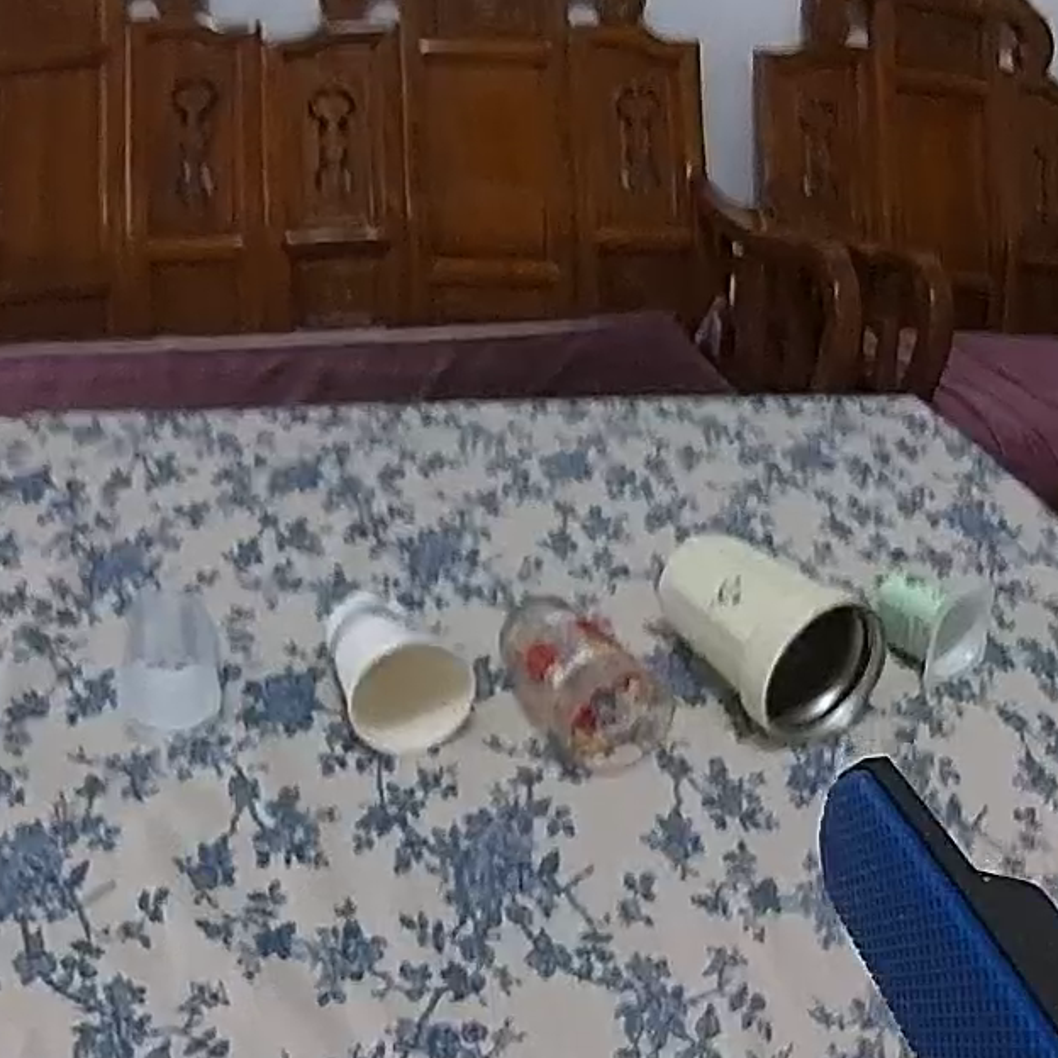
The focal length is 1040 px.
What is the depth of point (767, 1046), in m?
0.377
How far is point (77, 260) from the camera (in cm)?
160.1
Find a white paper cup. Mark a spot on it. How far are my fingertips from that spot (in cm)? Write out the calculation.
Where the fingertips would meet: at (399, 753), depth: about 13.1 cm
White paper cup: at (406, 687), depth: about 55.9 cm
Ahead = object depth - fingertip depth = 55.9 - 13.1 = 42.8 cm
Right of the fingertips: about 0.3 cm
Down from the fingertips: about 7.7 cm
Total distance = sqrt(ahead^2 + right^2 + down^2) = sqrt(42.8^2 + 0.3^2 + 7.7^2) = 43.5 cm
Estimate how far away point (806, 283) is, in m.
1.184
